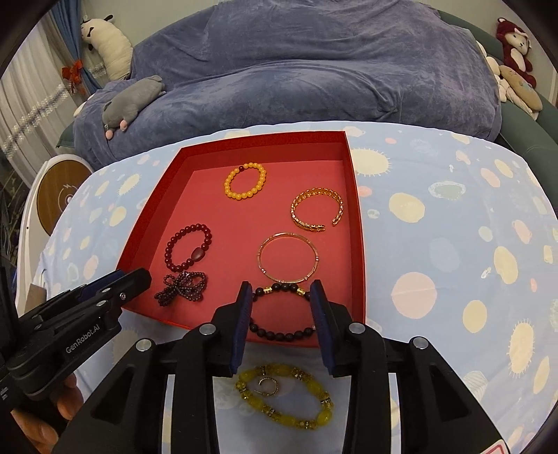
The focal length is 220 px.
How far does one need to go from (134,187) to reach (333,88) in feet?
2.296

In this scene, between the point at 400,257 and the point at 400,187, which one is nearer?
the point at 400,257

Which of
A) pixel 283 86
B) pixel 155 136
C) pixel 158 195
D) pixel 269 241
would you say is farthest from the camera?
pixel 155 136

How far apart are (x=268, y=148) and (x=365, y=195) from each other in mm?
143

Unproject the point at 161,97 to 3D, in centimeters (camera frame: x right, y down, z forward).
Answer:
(-66.6, -77.3, 90.0)

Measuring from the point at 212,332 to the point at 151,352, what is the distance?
26 mm

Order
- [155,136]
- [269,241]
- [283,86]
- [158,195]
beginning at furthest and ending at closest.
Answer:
[155,136] → [283,86] → [158,195] → [269,241]

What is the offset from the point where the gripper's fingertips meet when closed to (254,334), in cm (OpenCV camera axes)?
(-2.4, 5.2, 4.8)

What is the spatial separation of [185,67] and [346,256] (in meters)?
1.436

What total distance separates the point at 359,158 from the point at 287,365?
0.276 metres

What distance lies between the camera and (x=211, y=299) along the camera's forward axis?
0.202 meters

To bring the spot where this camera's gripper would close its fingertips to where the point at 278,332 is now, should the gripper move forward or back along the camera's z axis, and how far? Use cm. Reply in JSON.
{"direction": "forward", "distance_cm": 4.5}

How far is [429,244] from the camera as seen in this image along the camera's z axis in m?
0.192

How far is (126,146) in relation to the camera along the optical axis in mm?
805

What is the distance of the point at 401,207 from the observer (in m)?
0.224

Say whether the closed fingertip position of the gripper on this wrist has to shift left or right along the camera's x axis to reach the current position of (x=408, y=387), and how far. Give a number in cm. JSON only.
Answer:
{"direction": "right", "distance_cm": 4.5}

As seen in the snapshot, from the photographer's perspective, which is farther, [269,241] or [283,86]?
[283,86]

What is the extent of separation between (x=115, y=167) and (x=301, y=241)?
558 mm

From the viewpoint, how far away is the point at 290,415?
13.2cm

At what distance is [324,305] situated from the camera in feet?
0.315

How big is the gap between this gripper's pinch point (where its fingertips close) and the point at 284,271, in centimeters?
7.8

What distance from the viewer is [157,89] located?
0.899 meters

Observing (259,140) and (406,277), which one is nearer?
(406,277)

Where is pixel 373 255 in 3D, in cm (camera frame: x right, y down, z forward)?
(9.3, 2.0, 20.0)

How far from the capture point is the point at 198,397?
1.81 inches

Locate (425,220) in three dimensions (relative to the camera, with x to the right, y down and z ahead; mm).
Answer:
(168, -17, 209)

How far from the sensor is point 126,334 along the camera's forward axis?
0.190 meters
